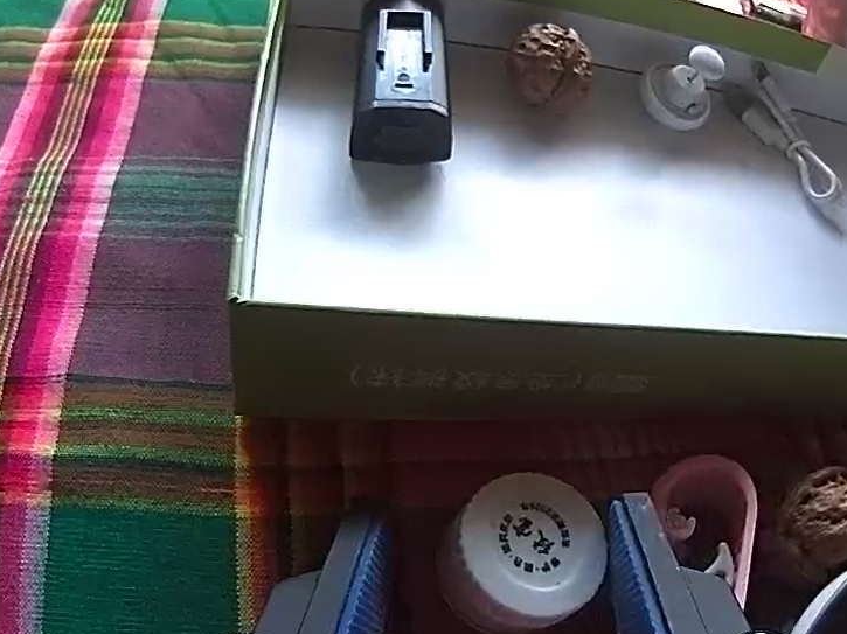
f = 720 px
Q: The walnut at (x=554, y=72) width?
A: 25 millimetres
Q: Let me know the depth of the shallow white cardboard box.
A: 184 millimetres
